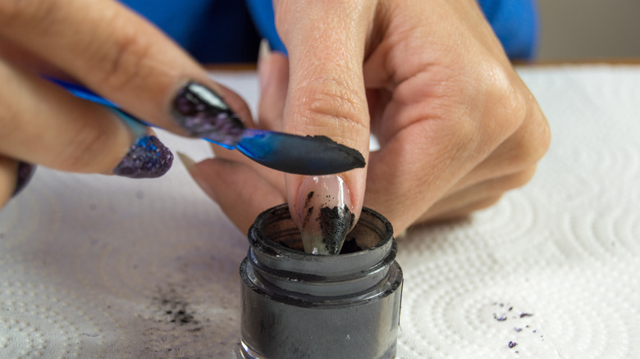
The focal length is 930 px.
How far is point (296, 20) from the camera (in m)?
0.25
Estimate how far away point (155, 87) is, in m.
0.17
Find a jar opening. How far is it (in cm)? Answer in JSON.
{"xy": [291, 236], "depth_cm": 22.8}
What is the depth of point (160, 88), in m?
0.17
